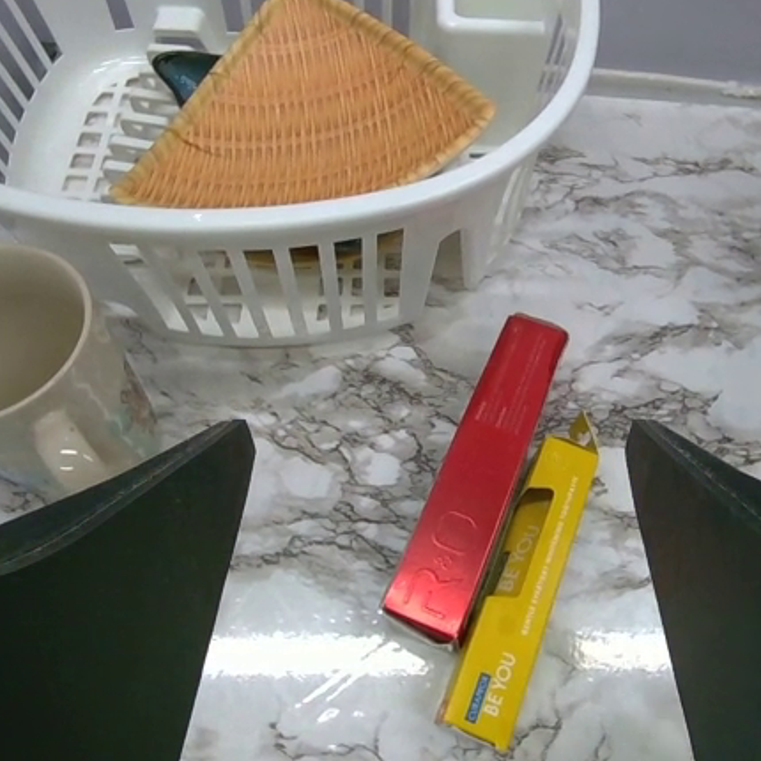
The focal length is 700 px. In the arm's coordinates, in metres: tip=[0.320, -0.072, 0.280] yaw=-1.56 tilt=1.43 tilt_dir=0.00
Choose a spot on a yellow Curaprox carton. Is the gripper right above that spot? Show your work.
Yellow Curaprox carton: pixel (501, 650)
Going straight down, the gripper lands at: (409, 626)
Error right in the image ~ 0.046 m
Error up in the image ~ -0.010 m
Image right, in the arm's axes = (cos(yaw), sin(yaw)) = (cos(-1.56), sin(-1.56)) = (0.011, -1.000)
Image up, in the arm's axes = (-sin(yaw), cos(yaw)) = (1.000, 0.011)
Move = error right * image right + error up * image up = 0.046 * (0.011, -1.000) + (-0.010) * (1.000, 0.011) = (-0.009, -0.046) m
Goal = tip + move = (0.320, -0.072) + (-0.009, -0.046) = (0.311, -0.118) m
Distance to move = sqrt((-0.009)**2 + (-0.046)**2) = 0.047 m
Lined up (within 0.02 m)? 0.047 >= 0.02, so no
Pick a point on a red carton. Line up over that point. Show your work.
Red carton: pixel (450, 553)
Going straight down, the gripper lands at: (409, 626)
Error right in the image ~ 0.019 m
Error up in the image ~ 0.034 m
Image right, in the arm's axes = (cos(yaw), sin(yaw)) = (cos(-1.56), sin(-1.56)) = (0.011, -1.000)
Image up, in the arm's axes = (-sin(yaw), cos(yaw)) = (1.000, 0.011)
Move = error right * image right + error up * image up = 0.019 * (0.011, -1.000) + 0.034 * (1.000, 0.011) = (0.034, -0.019) m
Goal = tip + move = (0.320, -0.072) + (0.034, -0.019) = (0.354, -0.091) m
Distance to move = sqrt(0.034**2 + (-0.019)**2) = 0.039 m
Lined up before the move (within 0.02 m)? 0.039 >= 0.02, so no
